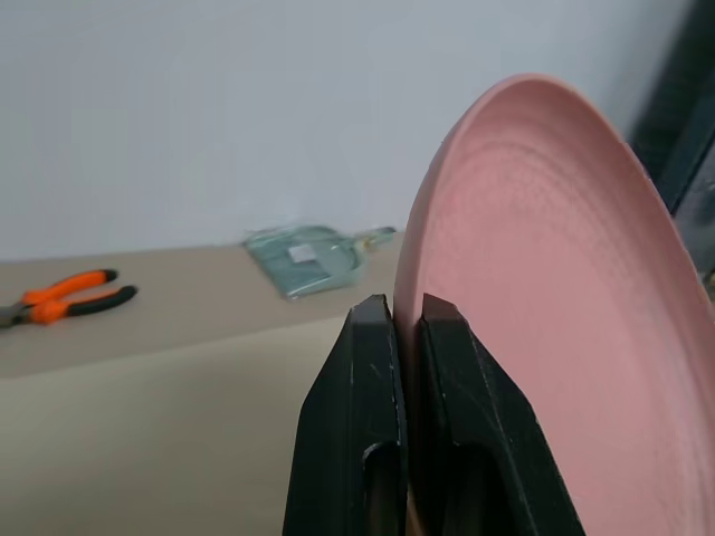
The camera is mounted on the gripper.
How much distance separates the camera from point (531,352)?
147 millimeters
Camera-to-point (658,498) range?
168 millimeters
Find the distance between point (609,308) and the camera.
195 millimeters
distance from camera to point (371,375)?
67 millimeters
